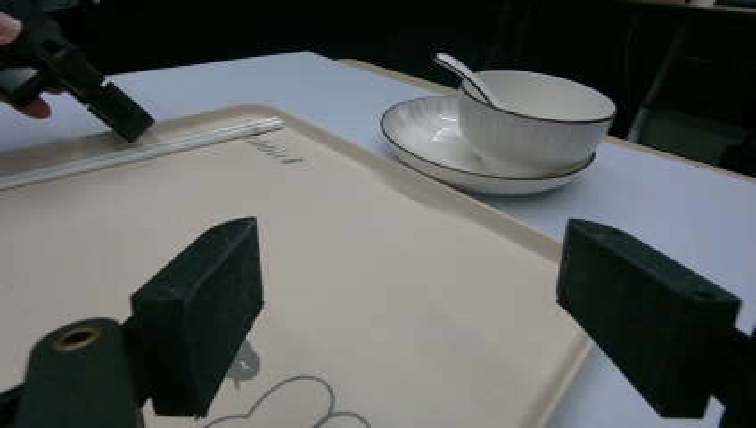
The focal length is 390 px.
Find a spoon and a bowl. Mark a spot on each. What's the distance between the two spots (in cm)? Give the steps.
Spoon: pixel (482, 86), depth: about 32.0 cm
Bowl: pixel (537, 138), depth: about 27.0 cm
Offset across the image: about 5.8 cm
Depth offset = 32.0 - 27.0 = 5.0 cm
Straight-line distance = sqrt(offset across the image^2 + depth offset^2) = sqrt(5.8^2 + 5.0^2) = 7.7 cm
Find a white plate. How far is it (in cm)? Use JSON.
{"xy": [418, 122], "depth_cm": 38.9}
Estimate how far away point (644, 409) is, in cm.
16.3
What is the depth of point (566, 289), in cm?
10.2
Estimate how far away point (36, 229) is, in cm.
23.9
